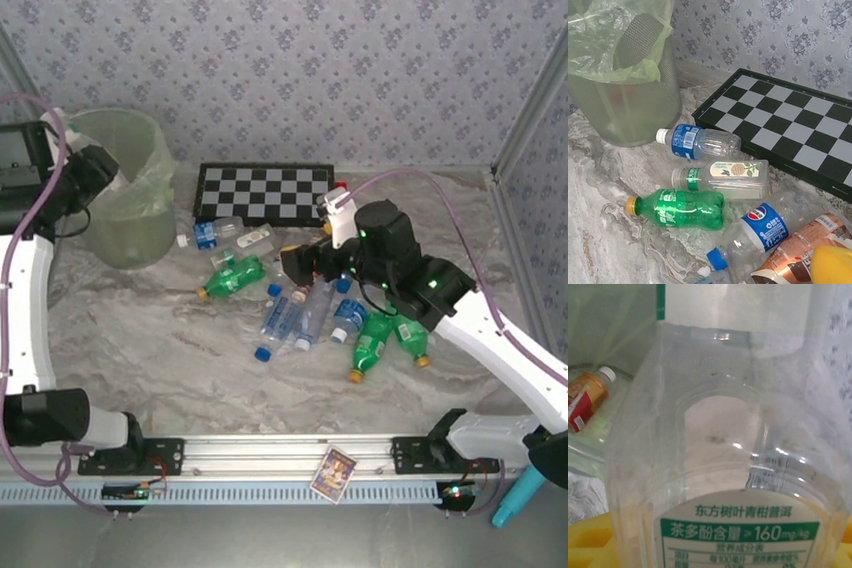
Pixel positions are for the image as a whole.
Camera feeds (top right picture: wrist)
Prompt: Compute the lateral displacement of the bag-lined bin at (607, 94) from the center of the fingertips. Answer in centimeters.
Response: left 12.3 centimeters

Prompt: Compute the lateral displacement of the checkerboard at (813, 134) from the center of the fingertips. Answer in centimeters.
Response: right 23.2 centimeters

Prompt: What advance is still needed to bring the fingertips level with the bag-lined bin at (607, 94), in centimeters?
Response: 38.7 centimeters

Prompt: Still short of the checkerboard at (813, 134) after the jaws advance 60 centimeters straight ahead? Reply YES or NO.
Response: NO

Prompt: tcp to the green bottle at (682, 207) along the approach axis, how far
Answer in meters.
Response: 0.261 meters

